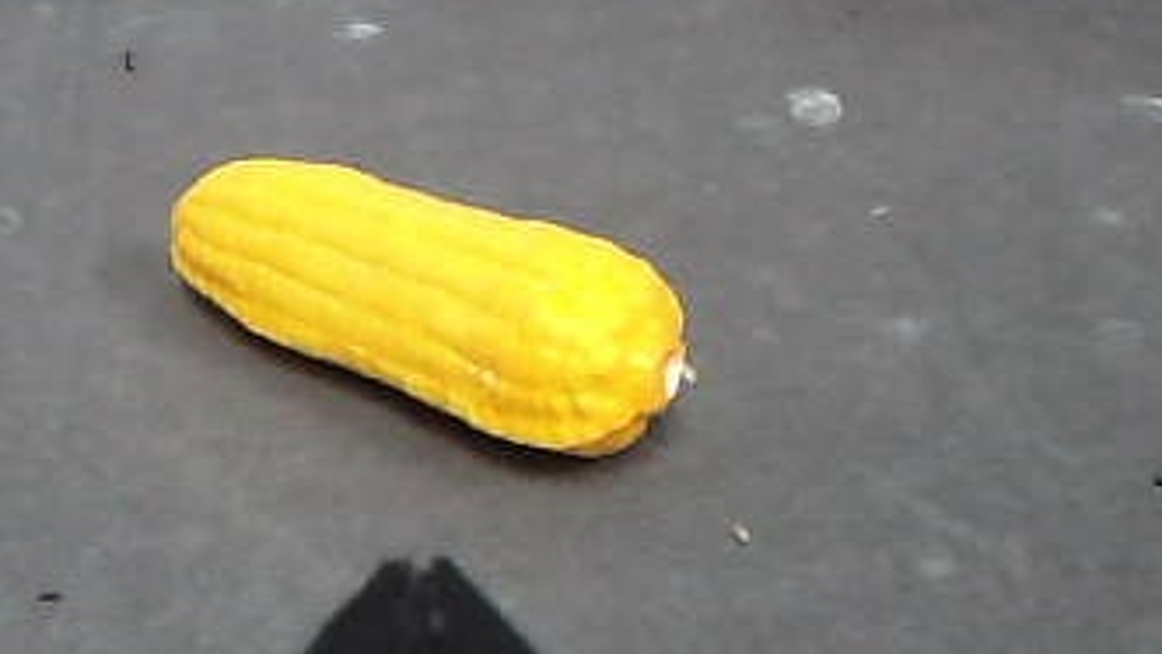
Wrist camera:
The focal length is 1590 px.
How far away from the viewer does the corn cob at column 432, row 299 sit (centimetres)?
The corn cob at column 432, row 299 sits 32.1 centimetres from the camera.
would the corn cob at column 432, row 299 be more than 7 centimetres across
No
